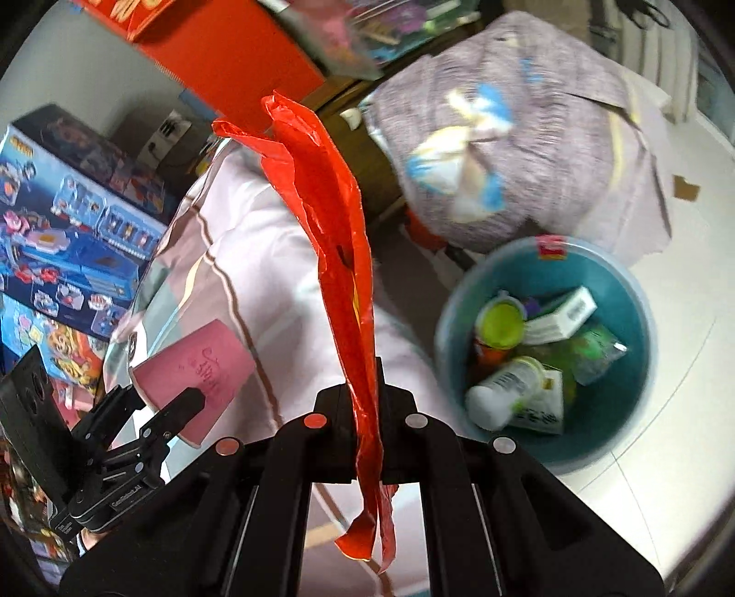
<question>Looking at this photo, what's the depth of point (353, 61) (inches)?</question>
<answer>13.9 inches</answer>
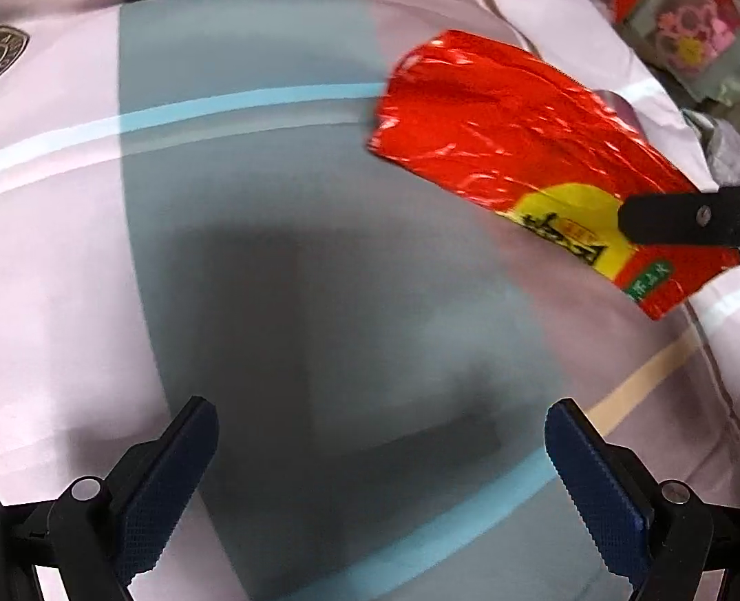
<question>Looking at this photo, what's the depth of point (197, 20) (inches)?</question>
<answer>7.7 inches</answer>
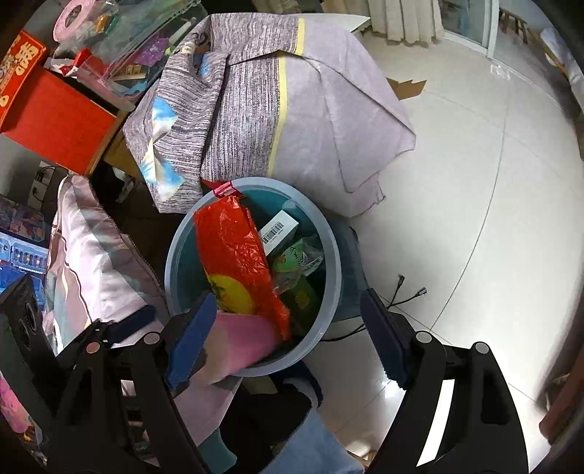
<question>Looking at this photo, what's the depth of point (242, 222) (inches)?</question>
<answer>10.6 inches</answer>
